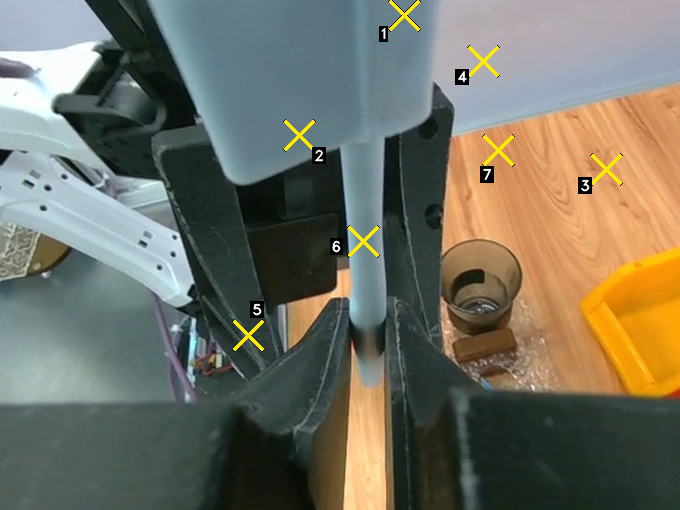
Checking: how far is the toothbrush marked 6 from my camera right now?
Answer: 118 millimetres
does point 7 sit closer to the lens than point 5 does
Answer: no
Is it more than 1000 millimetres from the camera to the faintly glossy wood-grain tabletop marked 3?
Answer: no
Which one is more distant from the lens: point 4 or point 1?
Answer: point 4
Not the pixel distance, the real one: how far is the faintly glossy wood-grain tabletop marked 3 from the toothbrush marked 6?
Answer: 637 millimetres
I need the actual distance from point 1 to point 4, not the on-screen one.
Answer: 691 millimetres
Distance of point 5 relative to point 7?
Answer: 611 millimetres
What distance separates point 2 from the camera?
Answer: 93 millimetres
